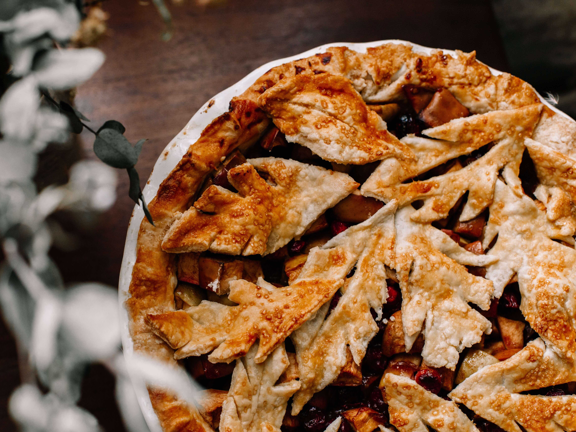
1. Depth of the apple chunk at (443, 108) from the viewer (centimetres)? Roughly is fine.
41 cm
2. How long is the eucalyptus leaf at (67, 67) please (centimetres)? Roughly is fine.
3 cm
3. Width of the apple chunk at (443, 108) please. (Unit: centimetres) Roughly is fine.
2 cm
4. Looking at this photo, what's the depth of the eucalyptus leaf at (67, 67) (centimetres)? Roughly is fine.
32 cm
